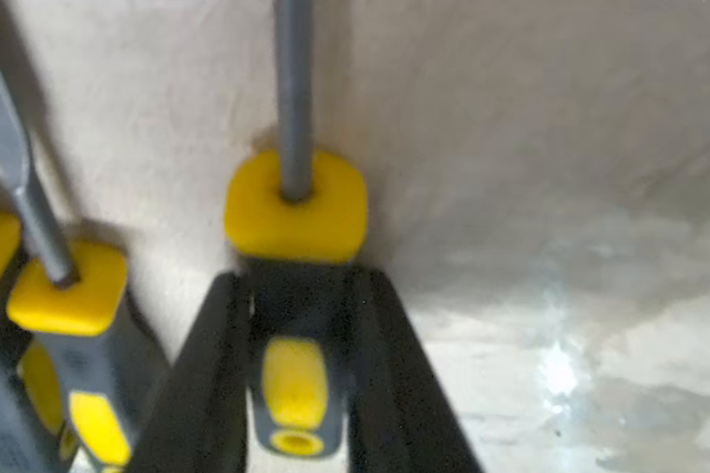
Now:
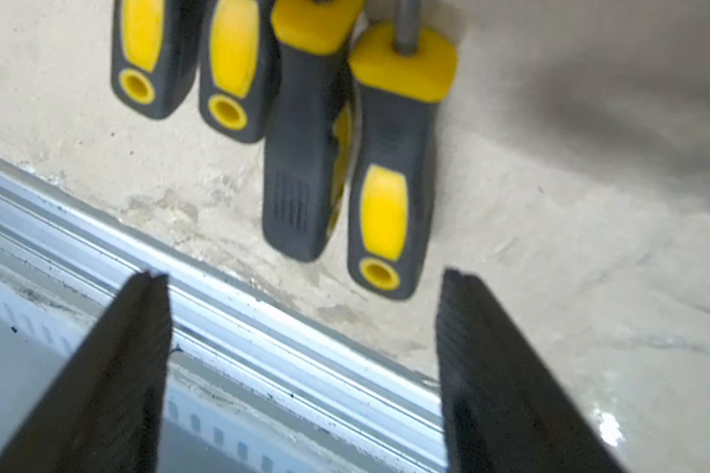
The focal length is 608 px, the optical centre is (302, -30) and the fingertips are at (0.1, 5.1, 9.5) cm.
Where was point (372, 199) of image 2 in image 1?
[84, 420]
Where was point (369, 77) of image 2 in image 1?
[31, 322]
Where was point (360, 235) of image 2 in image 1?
[91, 451]
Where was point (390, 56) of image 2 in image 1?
[48, 294]
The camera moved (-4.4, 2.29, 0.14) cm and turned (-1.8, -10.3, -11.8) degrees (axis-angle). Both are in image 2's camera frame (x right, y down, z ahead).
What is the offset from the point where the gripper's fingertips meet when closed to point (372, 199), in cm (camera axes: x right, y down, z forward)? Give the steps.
Same point in image 1: (84, 420)
Lens distortion: small
Without the rotation = (84, 420) rotated by (1.8, 10.3, 11.8) degrees = (126, 328)
Parallax in x = 126 - 372 = -246 px
Pixels from centre = 126 - 302 = -176 px
Depth = (focal length × move right - pixels from centre × move ahead) / parallax = (608 × (-4.4) - (-176) × 0.14) / (-246) = (-2675.2 - (-24.64)) / (-246) = -2650.56 / (-246) = 10.8 cm
Right of the camera ≈ 1.2 cm
Down from the camera ≈ 3.8 cm
From the fingertips = (right, down, depth) - fingertips = (1.2, 3.8, 10.8) - (0.1, 5.1, 9.5) = (1.1, -1.3, 1.3) cm
Between the fingers? no
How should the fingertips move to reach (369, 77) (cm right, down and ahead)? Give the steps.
Same point in image 1: (31, 322)
Lens distortion: small
Without the rotation = (31, 322) rotated by (1.8, 10.3, 11.8) degrees = (99, 228)
Parallax in x = 99 - 369 = -270 px
Pixels from centre = 99 - 302 = -203 px
Depth = (focal length × move right - pixels from centre × move ahead) / parallax = (608 × (-4.4) - (-203) × 0.14) / (-270) = (-2675.2 - (-28.42)) / (-270) = -2646.78 / (-270) = 9.8 cm
Right of the camera = (x - centre x) × depth / focal length = (369 - 302) × 9.8 / 608 = 1.1 cm
Down from the camera = (y - centre y) × depth / focal length = (77 - (-30)) × 9.8 / 608 = 1.7 cm
From the fingertips = (right, down, depth) - fingertips = (1.1, 1.7, 9.8) - (0.1, 5.1, 9.5) = (1.0, -3.4, 0.3) cm
Between the fingers? no
